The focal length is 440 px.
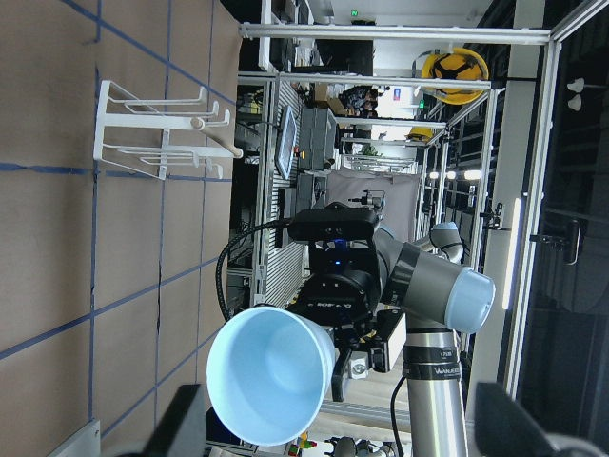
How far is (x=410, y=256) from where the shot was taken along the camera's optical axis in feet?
1.694

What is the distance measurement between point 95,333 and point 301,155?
171.3cm

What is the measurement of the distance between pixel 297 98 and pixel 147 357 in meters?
1.620

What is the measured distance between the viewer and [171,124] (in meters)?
0.700

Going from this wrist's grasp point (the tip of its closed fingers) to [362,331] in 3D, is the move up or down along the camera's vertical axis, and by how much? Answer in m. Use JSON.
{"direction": "down", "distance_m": 0.029}

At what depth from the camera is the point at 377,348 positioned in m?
0.334

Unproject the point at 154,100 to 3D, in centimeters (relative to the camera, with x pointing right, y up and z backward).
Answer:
(-29.8, 24.7, -85.3)

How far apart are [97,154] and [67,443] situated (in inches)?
18.40

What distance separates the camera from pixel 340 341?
1.146ft

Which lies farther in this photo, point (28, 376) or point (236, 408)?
point (28, 376)

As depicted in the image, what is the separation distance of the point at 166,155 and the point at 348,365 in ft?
2.516

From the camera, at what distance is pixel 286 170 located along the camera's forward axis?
2044mm

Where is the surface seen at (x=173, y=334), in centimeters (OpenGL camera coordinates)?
(-33.1, -26.2, -108.2)

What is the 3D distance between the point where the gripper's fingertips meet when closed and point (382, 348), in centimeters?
18.5

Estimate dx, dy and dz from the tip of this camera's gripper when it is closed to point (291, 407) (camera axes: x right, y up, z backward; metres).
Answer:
(-0.024, -0.066, -0.146)

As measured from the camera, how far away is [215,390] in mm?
277

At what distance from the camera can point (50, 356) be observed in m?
0.655

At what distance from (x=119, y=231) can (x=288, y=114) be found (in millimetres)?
1298

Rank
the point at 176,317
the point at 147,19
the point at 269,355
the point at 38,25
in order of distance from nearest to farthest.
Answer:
the point at 269,355
the point at 38,25
the point at 147,19
the point at 176,317

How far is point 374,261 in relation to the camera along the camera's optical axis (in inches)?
17.14

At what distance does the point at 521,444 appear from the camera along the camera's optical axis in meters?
0.113

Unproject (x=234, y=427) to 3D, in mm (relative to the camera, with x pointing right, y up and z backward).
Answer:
(-46, -124, -275)

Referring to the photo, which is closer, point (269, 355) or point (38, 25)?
point (269, 355)

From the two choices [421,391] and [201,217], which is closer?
[421,391]

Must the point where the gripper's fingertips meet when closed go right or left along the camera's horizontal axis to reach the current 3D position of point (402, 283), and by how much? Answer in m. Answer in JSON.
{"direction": "right", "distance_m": 0.097}

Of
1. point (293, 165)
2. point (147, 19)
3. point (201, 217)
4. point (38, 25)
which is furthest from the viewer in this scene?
point (293, 165)

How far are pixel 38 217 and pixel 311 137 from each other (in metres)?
1.861
